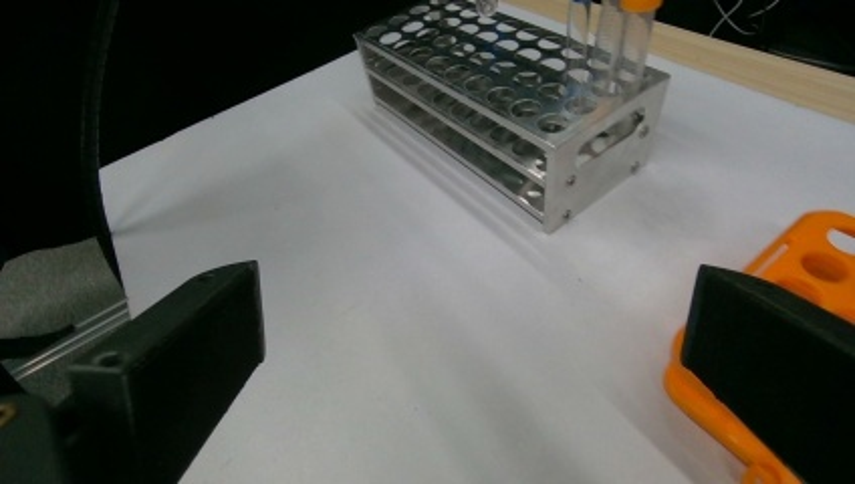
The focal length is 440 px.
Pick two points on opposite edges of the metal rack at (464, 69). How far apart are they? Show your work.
True size ≈ 25.4 cm
Edge pixels: (364, 64), (641, 165)
Size in the image = √((641 − 364)² + (165 − 64)²) = 295 px
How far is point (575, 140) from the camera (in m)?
0.25
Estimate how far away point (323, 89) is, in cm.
48.4
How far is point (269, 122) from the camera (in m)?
0.46
